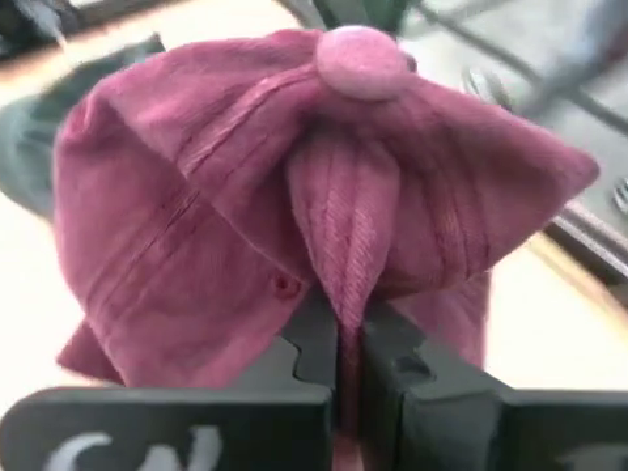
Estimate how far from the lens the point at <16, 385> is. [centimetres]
29.2
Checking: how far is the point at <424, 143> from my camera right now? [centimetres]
10.4
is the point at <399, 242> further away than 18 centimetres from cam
no
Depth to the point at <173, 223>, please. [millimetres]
112
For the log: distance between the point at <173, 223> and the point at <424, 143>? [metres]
0.068
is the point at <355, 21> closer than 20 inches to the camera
yes
